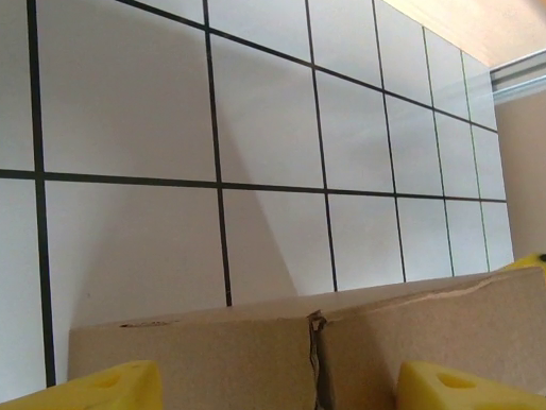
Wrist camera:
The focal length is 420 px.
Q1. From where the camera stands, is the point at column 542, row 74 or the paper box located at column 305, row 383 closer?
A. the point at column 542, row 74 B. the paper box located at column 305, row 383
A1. B

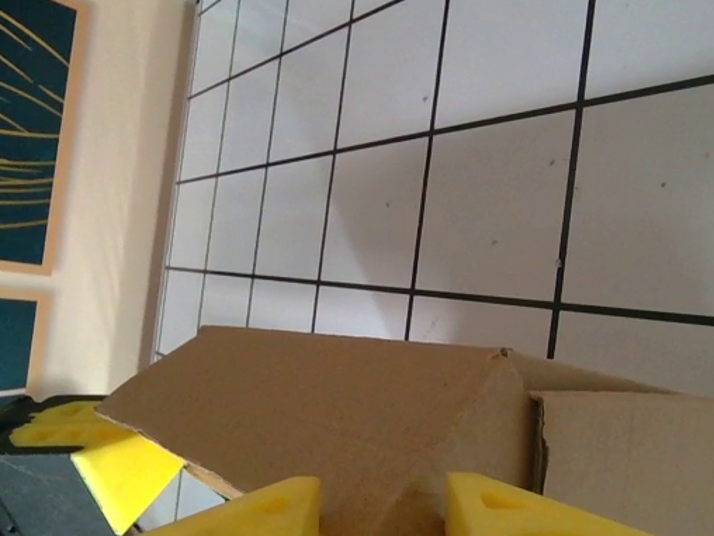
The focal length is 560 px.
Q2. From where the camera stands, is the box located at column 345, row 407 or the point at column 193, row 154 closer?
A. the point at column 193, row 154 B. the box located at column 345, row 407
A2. B

